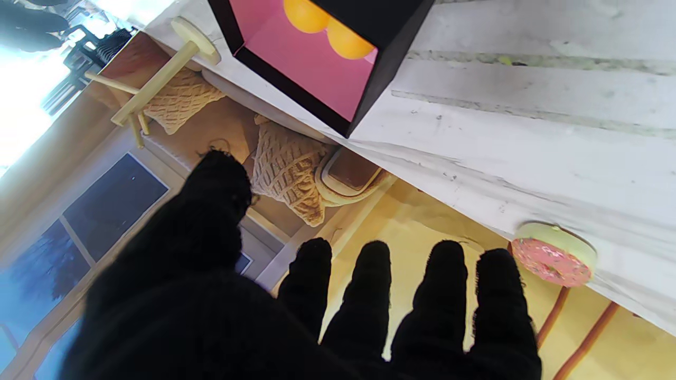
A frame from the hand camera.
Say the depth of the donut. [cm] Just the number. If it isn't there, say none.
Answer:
31.1
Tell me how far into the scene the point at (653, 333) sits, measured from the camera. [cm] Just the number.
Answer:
41.2
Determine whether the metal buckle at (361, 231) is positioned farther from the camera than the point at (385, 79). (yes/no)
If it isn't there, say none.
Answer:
none
